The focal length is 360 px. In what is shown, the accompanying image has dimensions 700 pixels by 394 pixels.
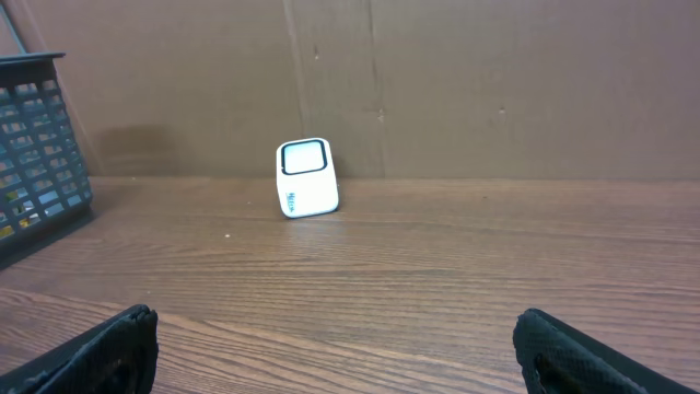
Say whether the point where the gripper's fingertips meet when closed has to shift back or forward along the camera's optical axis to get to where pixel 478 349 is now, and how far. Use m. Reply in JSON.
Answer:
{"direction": "forward", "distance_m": 0.203}

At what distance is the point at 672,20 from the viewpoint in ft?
1.431

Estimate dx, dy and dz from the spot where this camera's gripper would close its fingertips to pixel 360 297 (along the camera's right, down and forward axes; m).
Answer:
(0.015, 0.073, 0.279)

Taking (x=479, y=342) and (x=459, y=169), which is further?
(x=459, y=169)

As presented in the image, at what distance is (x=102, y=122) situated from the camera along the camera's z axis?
83.4cm

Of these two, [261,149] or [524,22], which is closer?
[524,22]

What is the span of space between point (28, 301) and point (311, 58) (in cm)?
52.5

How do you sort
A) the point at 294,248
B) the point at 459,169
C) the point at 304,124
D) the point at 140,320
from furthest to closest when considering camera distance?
1. the point at 304,124
2. the point at 459,169
3. the point at 294,248
4. the point at 140,320

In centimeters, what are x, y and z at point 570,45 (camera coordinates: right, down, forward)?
(30.5, -20.5, 48.0)

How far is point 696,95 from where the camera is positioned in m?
0.461

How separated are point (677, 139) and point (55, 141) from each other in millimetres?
928

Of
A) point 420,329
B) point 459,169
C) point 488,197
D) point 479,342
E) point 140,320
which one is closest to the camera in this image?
point 140,320

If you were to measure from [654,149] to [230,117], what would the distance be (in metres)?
0.711

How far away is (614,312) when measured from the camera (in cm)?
31.4

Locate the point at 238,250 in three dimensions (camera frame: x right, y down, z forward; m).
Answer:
(-0.149, 0.076, 0.489)

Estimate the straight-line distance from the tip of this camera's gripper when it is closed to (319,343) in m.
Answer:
0.254

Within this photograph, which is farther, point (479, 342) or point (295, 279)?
point (295, 279)

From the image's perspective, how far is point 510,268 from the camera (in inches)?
15.12

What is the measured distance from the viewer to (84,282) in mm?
463

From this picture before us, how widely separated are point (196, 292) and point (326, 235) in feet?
0.587

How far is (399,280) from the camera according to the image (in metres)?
0.390

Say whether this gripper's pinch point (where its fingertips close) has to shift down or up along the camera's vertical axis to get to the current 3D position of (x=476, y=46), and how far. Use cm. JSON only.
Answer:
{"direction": "up", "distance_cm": 25.3}

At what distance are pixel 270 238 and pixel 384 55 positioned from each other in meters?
0.336

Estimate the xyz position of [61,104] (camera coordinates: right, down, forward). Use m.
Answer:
(-0.460, -0.147, 0.567)

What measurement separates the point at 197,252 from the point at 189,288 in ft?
0.266

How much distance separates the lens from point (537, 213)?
47.8cm

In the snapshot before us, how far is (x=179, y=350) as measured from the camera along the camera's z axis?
0.337 metres
